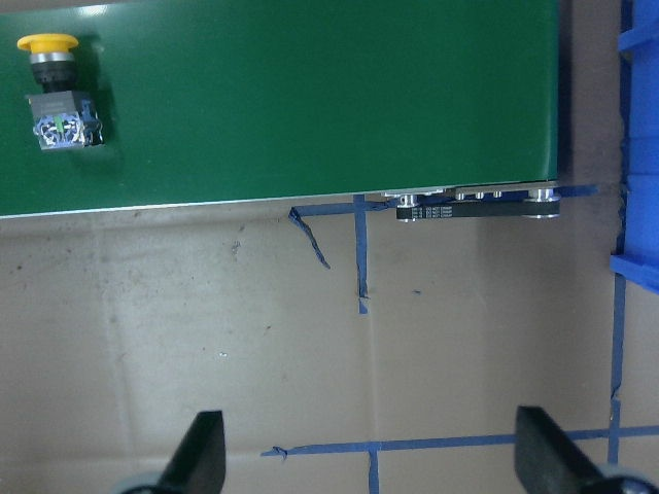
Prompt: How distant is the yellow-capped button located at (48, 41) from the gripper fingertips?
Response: Around 35 centimeters to the yellow-capped button located at (48, 41).

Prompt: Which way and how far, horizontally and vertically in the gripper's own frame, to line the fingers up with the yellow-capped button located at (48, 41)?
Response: The in-plane displacement from the gripper axis to the yellow-capped button located at (48, 41) amounts to 21 centimeters left and 18 centimeters up.

